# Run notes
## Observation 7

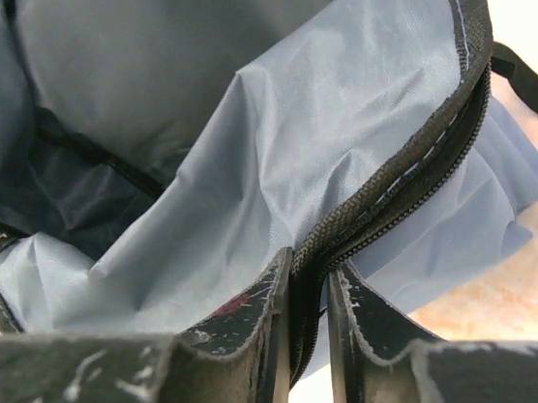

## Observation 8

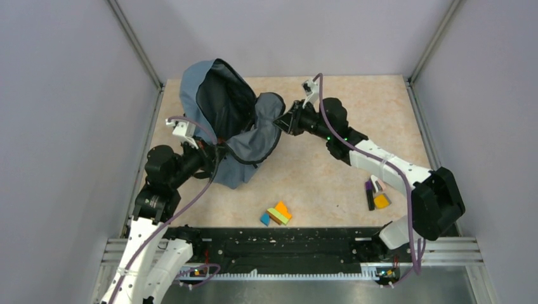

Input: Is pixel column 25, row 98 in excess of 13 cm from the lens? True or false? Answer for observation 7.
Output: True
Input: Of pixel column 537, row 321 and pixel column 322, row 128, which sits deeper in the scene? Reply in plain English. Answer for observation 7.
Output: Pixel column 537, row 321, by depth.
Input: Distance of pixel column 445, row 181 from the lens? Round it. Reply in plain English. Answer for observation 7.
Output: It's roughly 12 cm from the lens.
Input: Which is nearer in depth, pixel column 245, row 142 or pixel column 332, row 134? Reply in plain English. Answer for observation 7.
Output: That would be pixel column 332, row 134.
